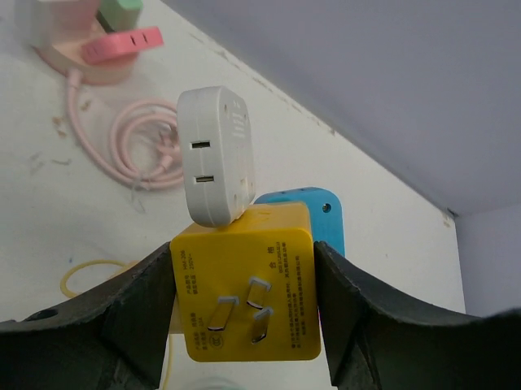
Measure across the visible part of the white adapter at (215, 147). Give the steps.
Physical size ≈ 5.0 cm
Edge pixels: (208, 87), (226, 224)
Apparent size = √((226 - 208)² + (224 - 87)²) = 138 px
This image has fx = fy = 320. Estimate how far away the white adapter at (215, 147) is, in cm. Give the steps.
Depth = focal length × physical size / apparent size = 320 × 5.0 / 138 = 11.6 cm
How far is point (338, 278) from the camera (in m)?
0.10
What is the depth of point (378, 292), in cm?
9.0
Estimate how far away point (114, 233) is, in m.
0.30
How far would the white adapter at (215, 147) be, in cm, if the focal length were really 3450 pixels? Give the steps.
Depth = focal length × physical size / apparent size = 3450 × 5.0 / 138 = 125.0 cm
